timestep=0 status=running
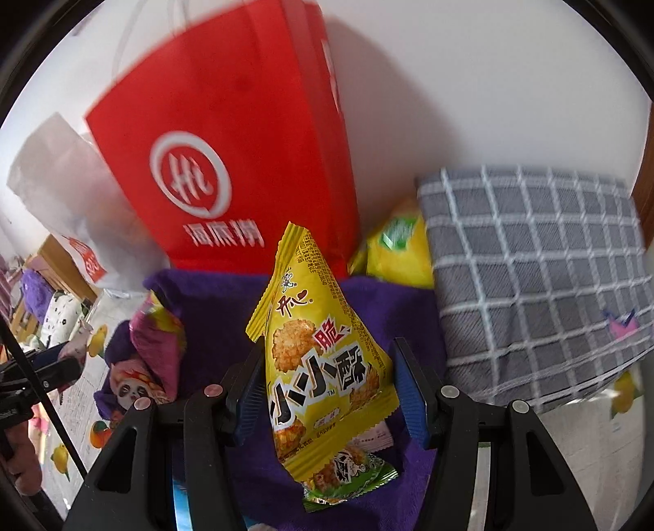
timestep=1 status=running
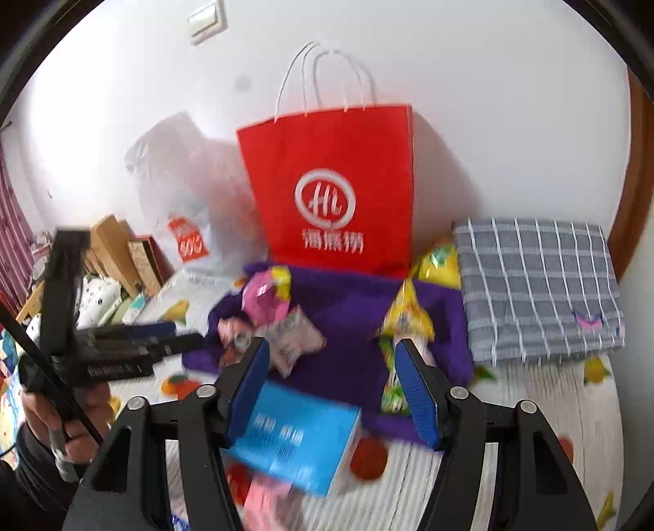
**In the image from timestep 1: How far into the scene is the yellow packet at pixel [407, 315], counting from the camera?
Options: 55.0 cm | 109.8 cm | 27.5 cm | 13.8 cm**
27.5 cm

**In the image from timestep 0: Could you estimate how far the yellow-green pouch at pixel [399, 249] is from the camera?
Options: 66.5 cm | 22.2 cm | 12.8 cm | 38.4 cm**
22.2 cm

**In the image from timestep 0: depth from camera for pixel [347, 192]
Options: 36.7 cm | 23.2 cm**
23.2 cm

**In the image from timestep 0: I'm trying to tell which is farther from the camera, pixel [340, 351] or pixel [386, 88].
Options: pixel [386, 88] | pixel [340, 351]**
pixel [386, 88]

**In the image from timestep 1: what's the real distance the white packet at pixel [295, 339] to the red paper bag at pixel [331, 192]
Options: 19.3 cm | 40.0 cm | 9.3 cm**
19.3 cm

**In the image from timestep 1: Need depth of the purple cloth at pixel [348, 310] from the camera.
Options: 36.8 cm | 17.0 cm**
36.8 cm

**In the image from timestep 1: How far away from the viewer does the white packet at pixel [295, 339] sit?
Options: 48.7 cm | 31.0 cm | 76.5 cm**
31.0 cm

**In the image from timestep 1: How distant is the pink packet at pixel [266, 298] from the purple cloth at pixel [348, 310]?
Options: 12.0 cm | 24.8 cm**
12.0 cm

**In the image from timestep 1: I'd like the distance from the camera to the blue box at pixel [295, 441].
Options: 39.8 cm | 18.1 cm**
18.1 cm

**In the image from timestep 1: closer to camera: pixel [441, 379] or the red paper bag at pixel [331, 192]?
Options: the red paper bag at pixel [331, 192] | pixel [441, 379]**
pixel [441, 379]

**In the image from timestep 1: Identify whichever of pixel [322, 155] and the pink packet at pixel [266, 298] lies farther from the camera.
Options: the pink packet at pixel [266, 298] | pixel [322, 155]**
the pink packet at pixel [266, 298]

